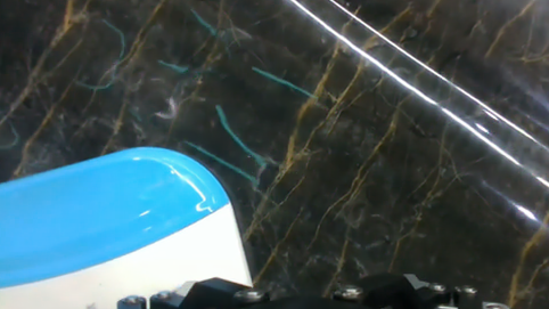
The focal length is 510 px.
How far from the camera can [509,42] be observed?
0.942 feet

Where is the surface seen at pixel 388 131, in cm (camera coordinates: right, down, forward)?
(6.5, -1.3, 28.7)

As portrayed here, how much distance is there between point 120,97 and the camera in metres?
0.294

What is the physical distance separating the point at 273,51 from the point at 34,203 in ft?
0.483

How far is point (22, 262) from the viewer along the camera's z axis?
10.35 inches

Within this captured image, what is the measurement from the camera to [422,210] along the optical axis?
0.287 metres

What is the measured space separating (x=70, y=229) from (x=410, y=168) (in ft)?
0.596

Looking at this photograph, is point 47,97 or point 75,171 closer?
point 75,171

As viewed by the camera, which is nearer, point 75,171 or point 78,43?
point 75,171

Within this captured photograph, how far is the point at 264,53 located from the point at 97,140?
0.345 feet

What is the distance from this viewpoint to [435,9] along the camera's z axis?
288 mm

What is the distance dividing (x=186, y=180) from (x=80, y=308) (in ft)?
0.254

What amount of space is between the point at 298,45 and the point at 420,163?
9.6cm

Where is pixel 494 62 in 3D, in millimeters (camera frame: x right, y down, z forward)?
(127, -53, 287)

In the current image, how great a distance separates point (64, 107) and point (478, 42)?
237mm

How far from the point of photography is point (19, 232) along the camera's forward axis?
0.877ft

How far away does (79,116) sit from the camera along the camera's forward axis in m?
0.295

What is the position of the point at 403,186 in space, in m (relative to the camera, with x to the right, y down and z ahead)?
(0.073, 0.018, 0.287)

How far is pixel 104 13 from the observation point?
0.294 metres

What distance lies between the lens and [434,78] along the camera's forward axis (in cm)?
28.7
